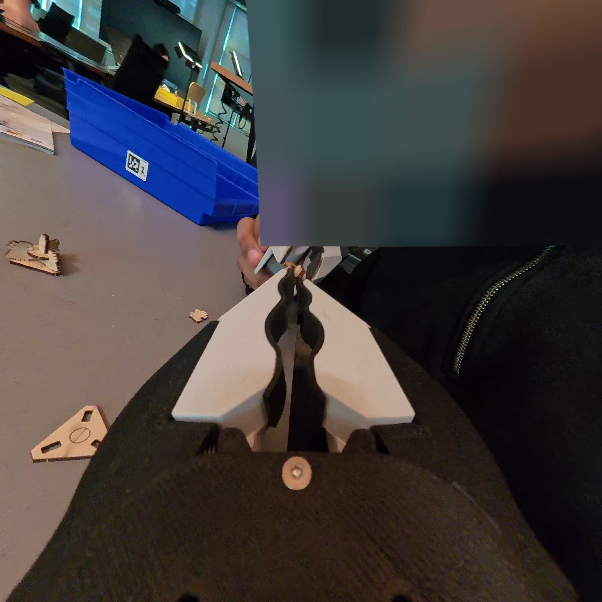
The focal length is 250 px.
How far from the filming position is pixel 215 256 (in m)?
0.35

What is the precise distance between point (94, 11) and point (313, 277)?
8.20 metres

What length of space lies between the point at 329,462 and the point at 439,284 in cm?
21.0

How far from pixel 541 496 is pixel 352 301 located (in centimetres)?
21.8

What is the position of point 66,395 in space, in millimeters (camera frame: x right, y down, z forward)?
(-127, 51, 137)

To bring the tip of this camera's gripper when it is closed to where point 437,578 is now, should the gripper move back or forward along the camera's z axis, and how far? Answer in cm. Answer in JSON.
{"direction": "back", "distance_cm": 11.4}

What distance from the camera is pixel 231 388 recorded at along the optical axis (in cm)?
7.1

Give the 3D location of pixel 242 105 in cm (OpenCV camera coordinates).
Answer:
(-38.1, -127.3, 164.5)

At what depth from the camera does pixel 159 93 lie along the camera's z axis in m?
2.98

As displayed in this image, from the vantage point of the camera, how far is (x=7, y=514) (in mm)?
96

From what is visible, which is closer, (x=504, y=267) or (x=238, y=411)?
(x=238, y=411)

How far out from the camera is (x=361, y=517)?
4.4 centimetres

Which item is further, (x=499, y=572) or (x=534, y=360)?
(x=534, y=360)

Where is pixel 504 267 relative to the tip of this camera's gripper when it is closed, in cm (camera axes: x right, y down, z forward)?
(14.6, -0.9, 2.8)

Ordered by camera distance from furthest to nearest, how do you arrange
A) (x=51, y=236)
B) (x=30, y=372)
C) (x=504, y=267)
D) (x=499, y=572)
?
1. (x=51, y=236)
2. (x=504, y=267)
3. (x=30, y=372)
4. (x=499, y=572)

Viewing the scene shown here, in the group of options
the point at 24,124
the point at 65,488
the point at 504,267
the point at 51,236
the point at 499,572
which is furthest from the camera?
the point at 24,124

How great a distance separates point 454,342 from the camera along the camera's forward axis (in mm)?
192

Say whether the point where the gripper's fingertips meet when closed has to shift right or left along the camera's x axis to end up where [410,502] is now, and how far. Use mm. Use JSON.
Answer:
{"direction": "right", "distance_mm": 20}

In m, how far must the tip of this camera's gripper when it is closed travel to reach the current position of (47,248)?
0.20

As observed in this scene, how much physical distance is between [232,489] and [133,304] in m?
0.21

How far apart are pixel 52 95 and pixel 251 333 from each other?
113.32 inches

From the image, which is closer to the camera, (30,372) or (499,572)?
(499,572)

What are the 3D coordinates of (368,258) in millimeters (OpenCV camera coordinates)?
(84, -53, 314)

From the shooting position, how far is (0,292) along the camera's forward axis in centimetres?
16.4

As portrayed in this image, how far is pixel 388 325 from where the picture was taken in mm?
257

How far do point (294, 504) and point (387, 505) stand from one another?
1.7 centimetres

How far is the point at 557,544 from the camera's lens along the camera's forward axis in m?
0.12
